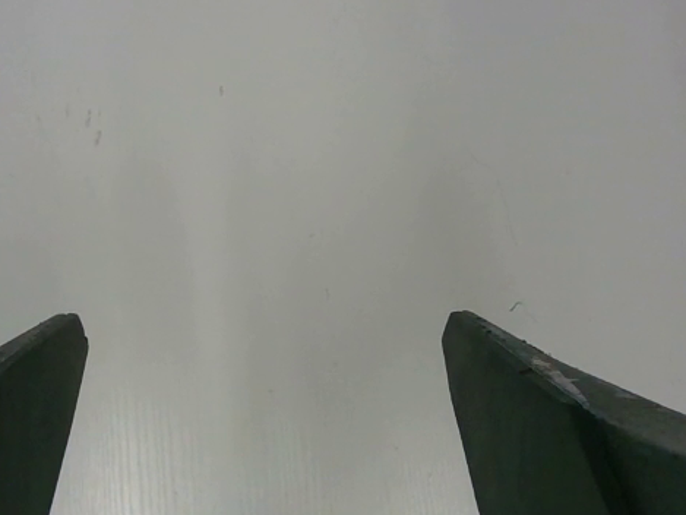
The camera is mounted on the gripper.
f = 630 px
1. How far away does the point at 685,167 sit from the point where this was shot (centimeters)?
46.9
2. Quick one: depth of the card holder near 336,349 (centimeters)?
Not in this picture
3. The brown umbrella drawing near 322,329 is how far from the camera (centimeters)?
No brown umbrella drawing visible
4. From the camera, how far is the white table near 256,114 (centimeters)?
43.1
